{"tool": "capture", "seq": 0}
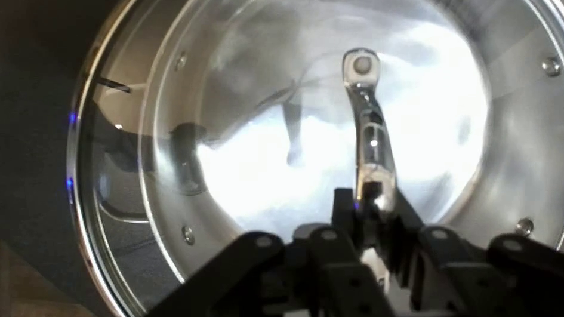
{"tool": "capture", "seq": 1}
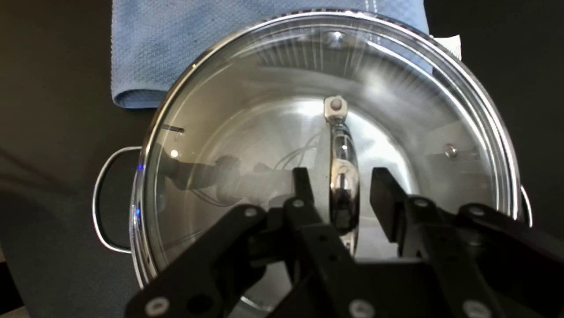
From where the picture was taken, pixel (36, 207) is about 317 millimetres away.
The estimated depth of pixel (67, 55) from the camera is 339 millimetres.
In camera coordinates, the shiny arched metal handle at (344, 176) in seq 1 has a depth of 159 millimetres.
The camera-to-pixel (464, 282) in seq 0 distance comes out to 95 millimetres.
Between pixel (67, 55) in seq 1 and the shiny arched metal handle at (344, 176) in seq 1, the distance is 334 millimetres.
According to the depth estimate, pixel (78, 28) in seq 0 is 309 millimetres from the camera.
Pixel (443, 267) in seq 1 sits 83 millimetres from the camera.
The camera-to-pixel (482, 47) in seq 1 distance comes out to 356 millimetres.
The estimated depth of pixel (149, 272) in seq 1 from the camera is 177 millimetres.
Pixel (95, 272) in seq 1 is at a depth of 310 millimetres.
